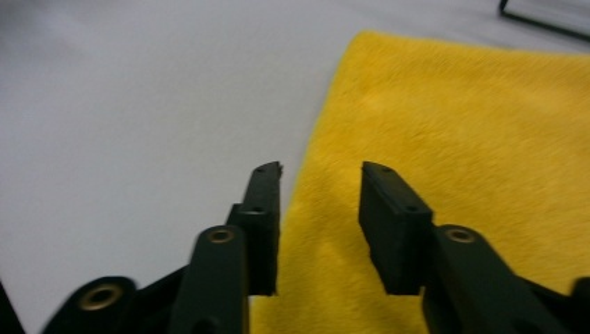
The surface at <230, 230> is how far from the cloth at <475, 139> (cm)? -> ~13.3 centimetres.
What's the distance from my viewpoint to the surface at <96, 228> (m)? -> ~0.157 metres.
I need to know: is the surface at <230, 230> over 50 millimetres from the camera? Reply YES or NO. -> YES.
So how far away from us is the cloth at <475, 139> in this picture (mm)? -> ~148 millimetres.
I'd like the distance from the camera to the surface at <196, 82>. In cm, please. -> ~19.9 centimetres.
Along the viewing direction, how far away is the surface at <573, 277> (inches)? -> ~4.5 inches.
